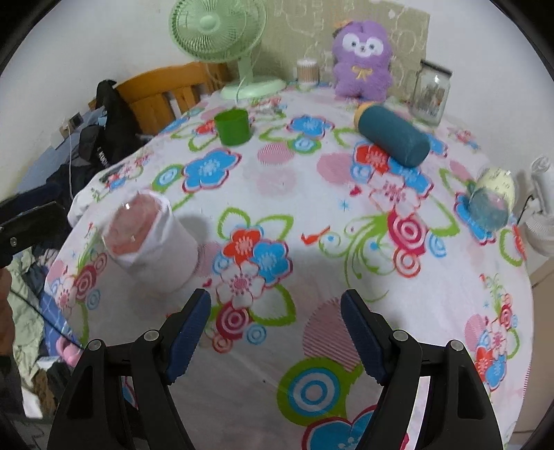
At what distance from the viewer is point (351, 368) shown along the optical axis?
127mm

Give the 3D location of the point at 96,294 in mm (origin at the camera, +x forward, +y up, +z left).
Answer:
(178, -67, 210)

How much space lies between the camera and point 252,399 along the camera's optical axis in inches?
4.74

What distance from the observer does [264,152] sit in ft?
0.911

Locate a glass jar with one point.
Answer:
(431, 92)

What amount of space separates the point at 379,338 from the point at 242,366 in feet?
0.355

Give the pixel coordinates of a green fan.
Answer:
(222, 38)

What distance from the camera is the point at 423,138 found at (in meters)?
0.201

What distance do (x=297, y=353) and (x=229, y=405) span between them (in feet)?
0.219

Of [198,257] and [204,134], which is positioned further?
[204,134]

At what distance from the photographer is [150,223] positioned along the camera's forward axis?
134 millimetres

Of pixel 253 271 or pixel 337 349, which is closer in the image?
pixel 337 349

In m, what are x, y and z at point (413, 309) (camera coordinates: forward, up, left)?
(0.143, -0.060, -0.115)

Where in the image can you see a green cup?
[233, 127]

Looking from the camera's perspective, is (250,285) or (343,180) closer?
(250,285)

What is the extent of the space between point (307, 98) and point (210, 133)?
0.753ft

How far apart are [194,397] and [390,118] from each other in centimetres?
37.3

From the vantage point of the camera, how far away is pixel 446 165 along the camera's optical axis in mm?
240

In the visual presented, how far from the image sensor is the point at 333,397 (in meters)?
0.116

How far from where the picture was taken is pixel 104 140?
1.974 ft

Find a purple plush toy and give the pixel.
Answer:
(362,59)
